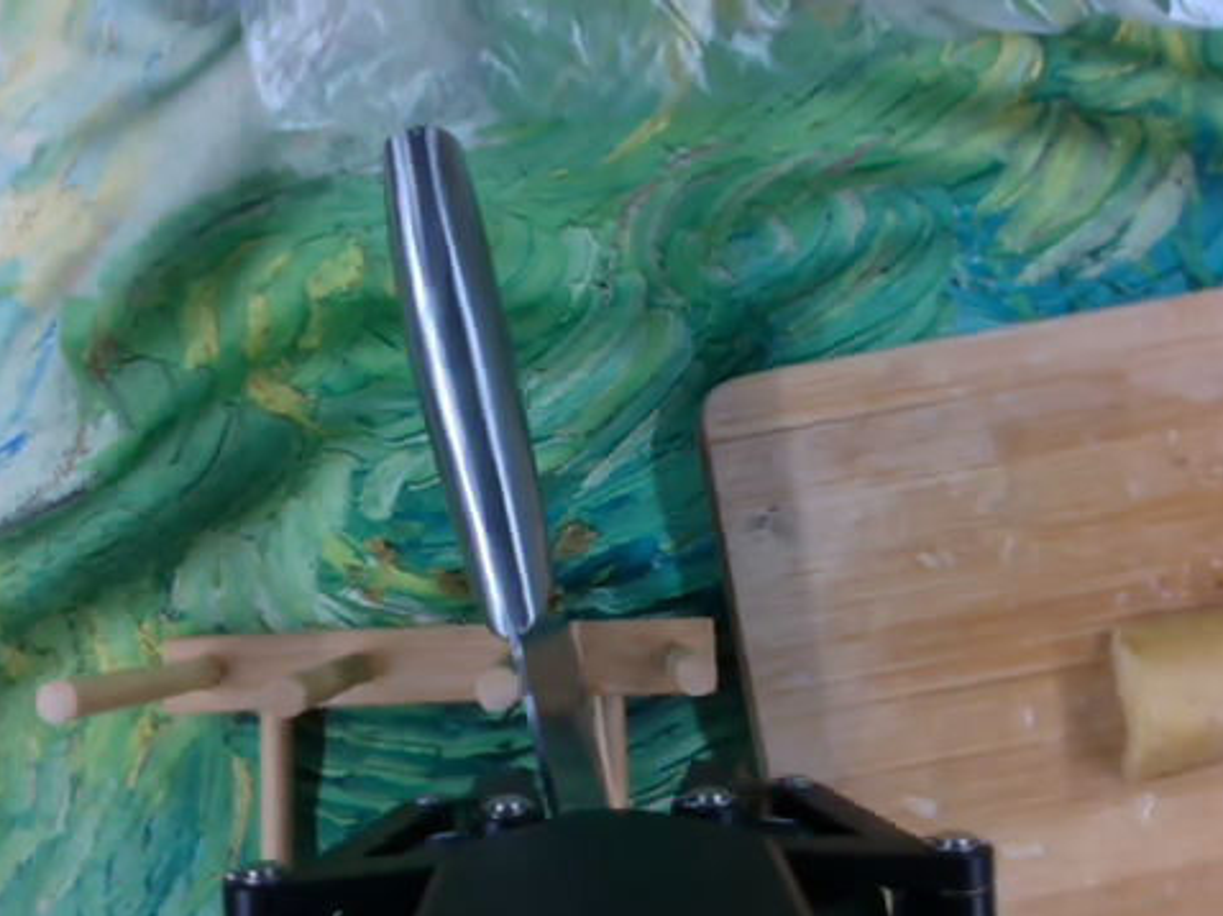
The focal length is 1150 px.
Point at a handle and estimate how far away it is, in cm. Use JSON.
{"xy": [464, 369], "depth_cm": 25.3}
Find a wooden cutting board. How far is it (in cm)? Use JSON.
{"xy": [999, 489], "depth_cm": 33.1}
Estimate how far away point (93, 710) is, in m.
0.252
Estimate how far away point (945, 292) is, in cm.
35.1
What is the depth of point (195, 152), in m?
0.344
